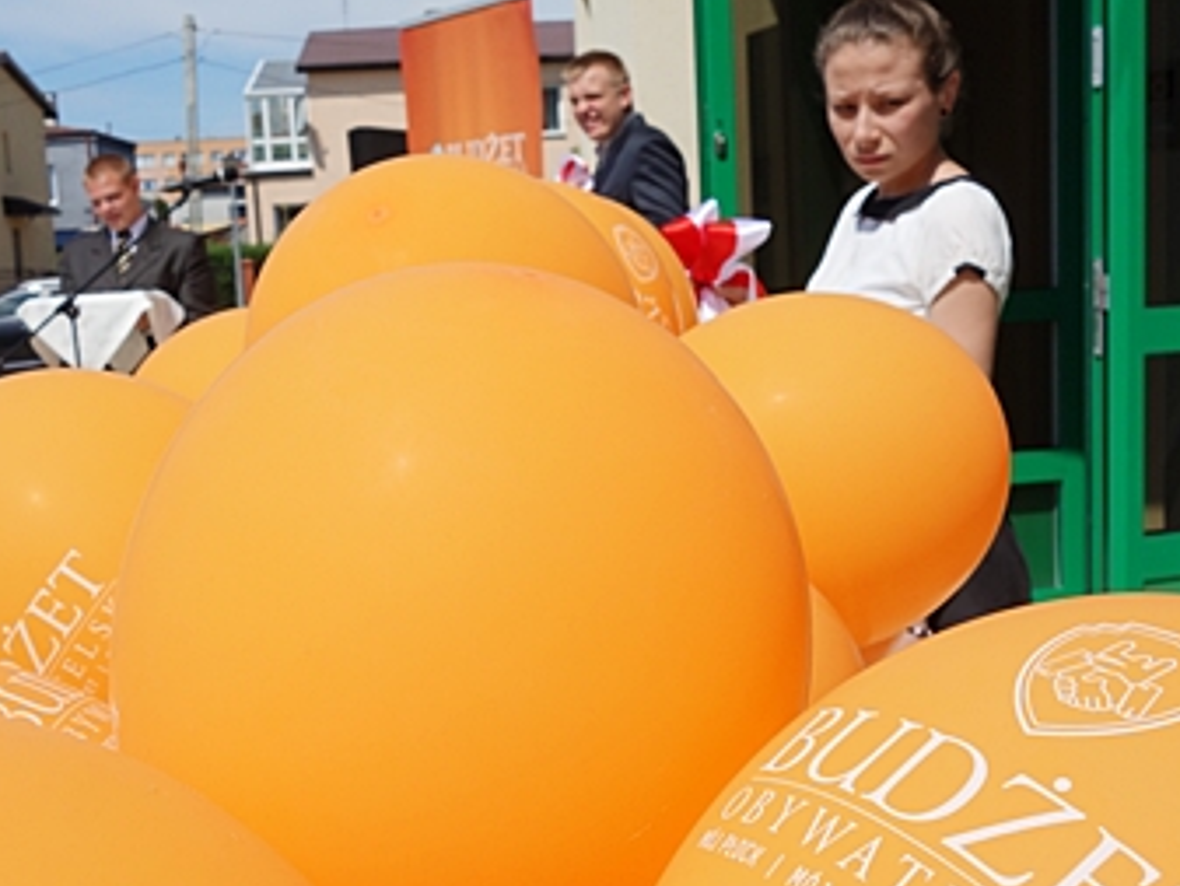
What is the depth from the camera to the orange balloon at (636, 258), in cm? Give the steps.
Edges: (567, 184), (676, 334)
True size across the line of sight ≈ 35.3 cm
Size in the image = √((676 - 567)² + (334 - 184)²) = 185 px
Focal length ≈ 1680 px
Depth = focal length × true size / size in the image = 1680 × 35.3 / 185 = 320.6 cm
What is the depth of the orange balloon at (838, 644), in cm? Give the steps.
Edges: (812, 588), (811, 701)
True size across the line of sight ≈ 14.3 cm
Size in the image = √((812 - 811)² + (701 - 588)²) = 113 px
Depth = focal length × true size / size in the image = 1680 × 14.3 / 113 = 212.6 cm
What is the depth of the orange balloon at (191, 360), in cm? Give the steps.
Edges: (244, 308), (167, 391)
True size across the line of sight ≈ 21.9 cm
Size in the image = √((244 - 167)² + (391 - 308)²) = 113 px
Depth = focal length × true size / size in the image = 1680 × 21.9 / 113 = 325.6 cm
